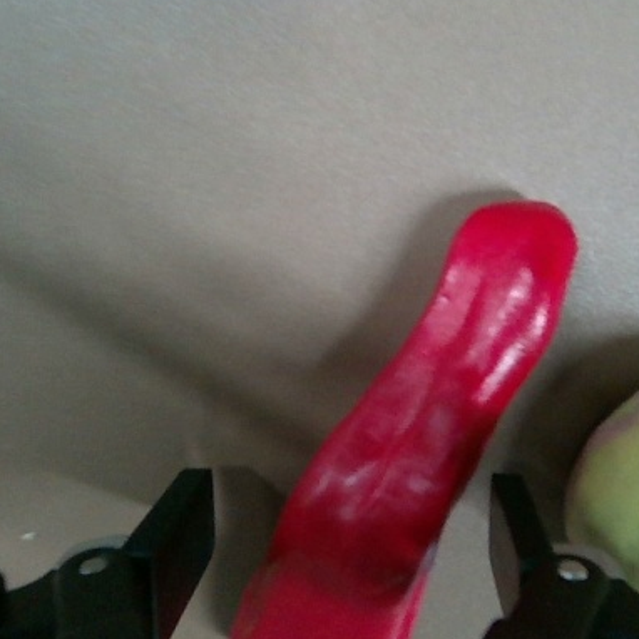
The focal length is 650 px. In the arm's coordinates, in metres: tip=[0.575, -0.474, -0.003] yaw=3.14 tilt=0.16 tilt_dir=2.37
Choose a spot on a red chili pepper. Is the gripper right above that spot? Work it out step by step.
Red chili pepper: at (332, 599)
Where the gripper would land: (351, 525)
Offset right in the image ≈ -0.006 m
Offset up in the image ≈ 0.006 m (as if seen from straight overhead; perspective puts the point's pixel below the landing spot)
Image right, in the arm's axes = (cos(yaw), sin(yaw)) = (cos(3.14), sin(3.14)) = (-1.000, 0.002)
Image up, in the arm's axes = (-sin(yaw), cos(yaw)) = (-0.002, -1.000)
Move = offset right × image right + offset up × image up = -0.006 × (-1.000, 0.002) + 0.006 × (-0.002, -1.000) = (0.006, -0.006) m
Target = tip + move = (0.575, -0.474) + (0.006, -0.006) = (0.581, -0.480) m
Distance to move = √(0.006² + (-0.006)²) = 0.008 m
Lined up (within 0.02 m)? 0.008 < 0.02, so yes
